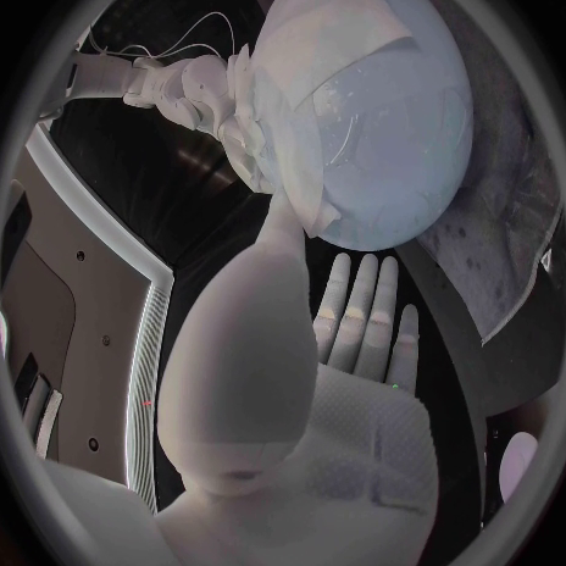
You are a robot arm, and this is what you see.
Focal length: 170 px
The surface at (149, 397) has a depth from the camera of 3.1 ft.
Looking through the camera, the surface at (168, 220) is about 3.8 ft away.
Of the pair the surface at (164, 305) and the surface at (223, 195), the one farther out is the surface at (164, 305).
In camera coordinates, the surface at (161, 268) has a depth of 4.5 ft.
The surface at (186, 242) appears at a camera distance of 4.4 ft.
